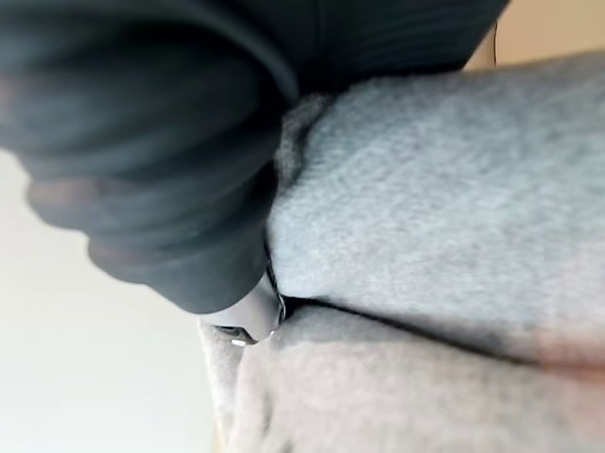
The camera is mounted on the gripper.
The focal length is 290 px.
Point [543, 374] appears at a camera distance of 2.9 inches.
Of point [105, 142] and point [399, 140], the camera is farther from point [399, 140].
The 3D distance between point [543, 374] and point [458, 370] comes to 0.8 inches.
